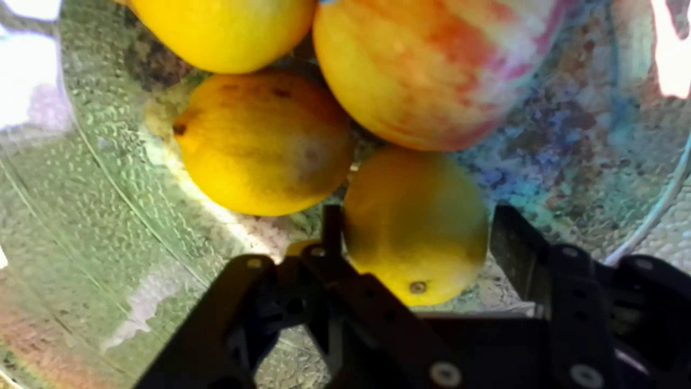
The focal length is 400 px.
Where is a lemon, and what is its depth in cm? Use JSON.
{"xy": [416, 229], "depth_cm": 13.1}
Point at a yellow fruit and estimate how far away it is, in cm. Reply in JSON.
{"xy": [227, 33], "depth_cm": 11.3}
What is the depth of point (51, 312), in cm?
14.4
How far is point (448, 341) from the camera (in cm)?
8.8
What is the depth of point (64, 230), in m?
0.156
